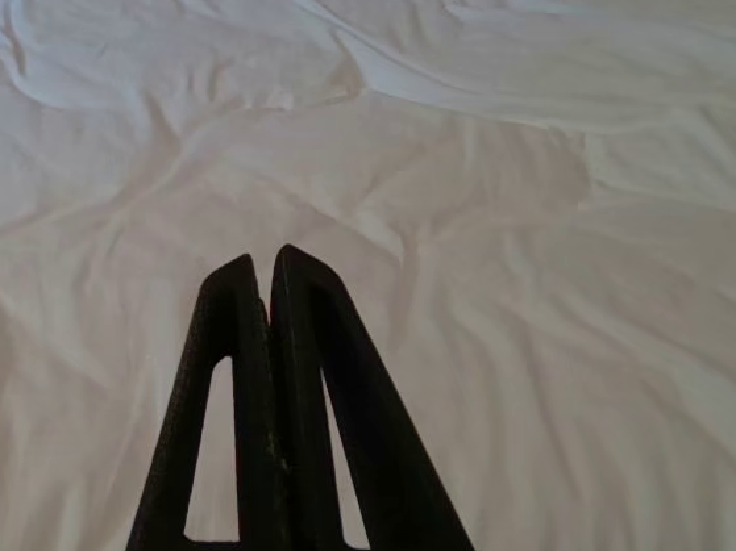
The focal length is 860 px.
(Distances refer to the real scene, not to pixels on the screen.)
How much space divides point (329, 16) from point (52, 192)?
366mm

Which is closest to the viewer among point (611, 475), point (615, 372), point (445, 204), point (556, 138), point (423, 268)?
point (611, 475)

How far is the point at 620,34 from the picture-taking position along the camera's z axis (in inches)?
33.06

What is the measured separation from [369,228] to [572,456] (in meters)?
0.208

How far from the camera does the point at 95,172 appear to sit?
0.606 metres

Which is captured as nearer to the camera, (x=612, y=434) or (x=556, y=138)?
(x=612, y=434)

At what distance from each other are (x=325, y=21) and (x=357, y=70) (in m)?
0.096

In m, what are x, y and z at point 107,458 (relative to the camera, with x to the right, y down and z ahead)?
(-0.133, 0.093, 0.418)

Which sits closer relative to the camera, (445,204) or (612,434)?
(612,434)

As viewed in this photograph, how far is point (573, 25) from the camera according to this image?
851 millimetres

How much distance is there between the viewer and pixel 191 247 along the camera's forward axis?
55.1 cm

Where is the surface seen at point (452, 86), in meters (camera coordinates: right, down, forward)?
(0.065, -0.159, 0.751)

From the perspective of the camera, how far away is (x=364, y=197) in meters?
0.619

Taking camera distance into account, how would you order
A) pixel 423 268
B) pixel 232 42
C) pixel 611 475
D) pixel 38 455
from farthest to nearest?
1. pixel 232 42
2. pixel 423 268
3. pixel 611 475
4. pixel 38 455

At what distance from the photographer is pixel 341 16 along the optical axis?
838 mm

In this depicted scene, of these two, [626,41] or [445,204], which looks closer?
[445,204]

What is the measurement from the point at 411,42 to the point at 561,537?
0.506 meters

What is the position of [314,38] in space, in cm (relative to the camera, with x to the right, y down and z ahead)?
(-5.3, -21.7, 79.6)

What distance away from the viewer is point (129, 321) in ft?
1.614

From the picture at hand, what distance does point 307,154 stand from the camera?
653 millimetres

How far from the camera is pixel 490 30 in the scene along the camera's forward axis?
2.734 feet

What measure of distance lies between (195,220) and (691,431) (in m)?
0.322

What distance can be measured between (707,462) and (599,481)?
6.1 cm
